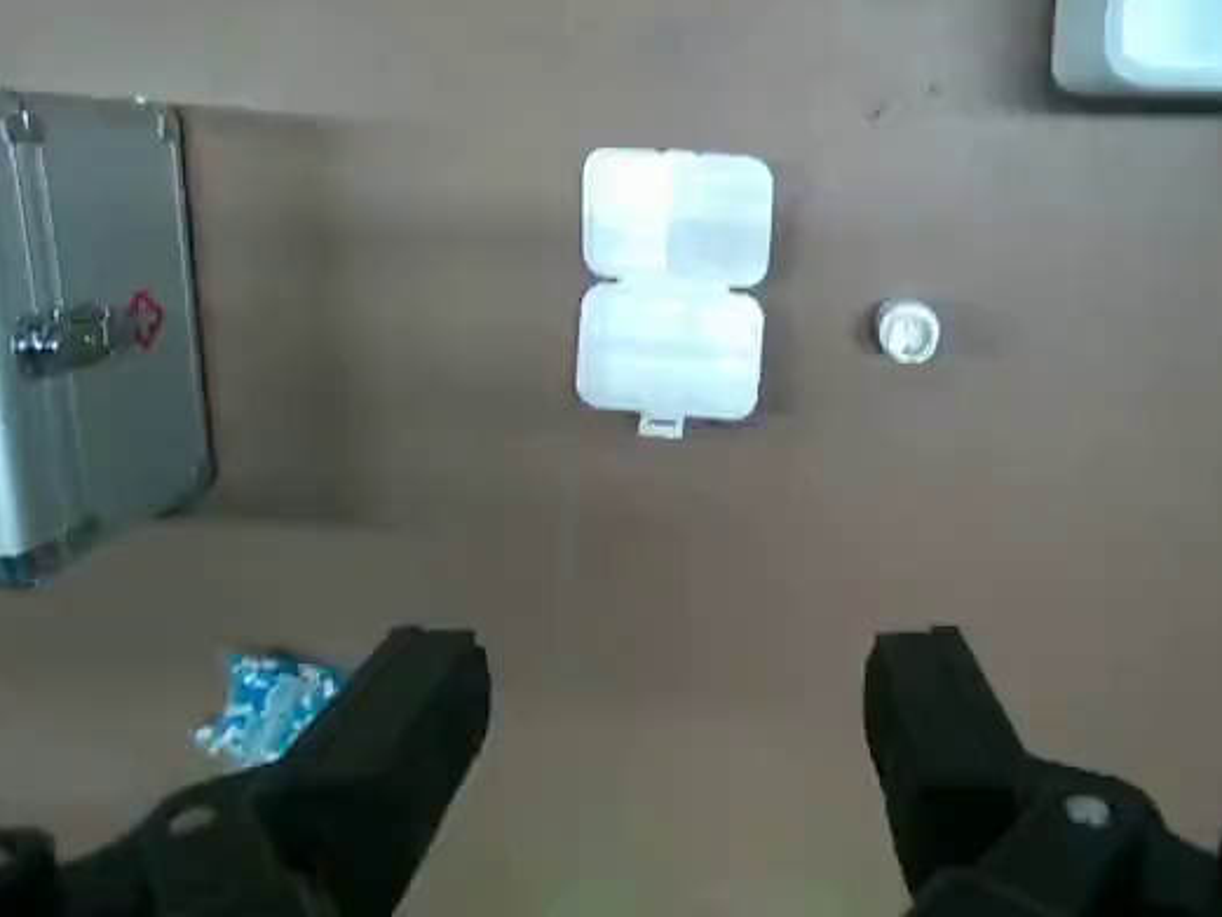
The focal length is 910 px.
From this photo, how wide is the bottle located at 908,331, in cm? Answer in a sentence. The physical width of the bottle located at 908,331 comes out to 3.8 centimeters.
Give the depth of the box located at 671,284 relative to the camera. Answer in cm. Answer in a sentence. The estimated depth of the box located at 671,284 from the camera is 53.9 centimeters.
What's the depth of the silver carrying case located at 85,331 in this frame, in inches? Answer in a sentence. Seen from the camera, the silver carrying case located at 85,331 lies at a depth of 18.6 inches.
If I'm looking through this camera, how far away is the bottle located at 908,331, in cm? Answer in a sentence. In camera coordinates, the bottle located at 908,331 has a depth of 50.7 centimeters.
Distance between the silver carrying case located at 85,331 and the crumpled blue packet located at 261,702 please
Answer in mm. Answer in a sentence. The segment joining the silver carrying case located at 85,331 and the crumpled blue packet located at 261,702 has a length of 285 millimeters.
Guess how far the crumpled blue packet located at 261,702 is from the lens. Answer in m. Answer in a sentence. The crumpled blue packet located at 261,702 has a depth from the camera of 0.612 meters.
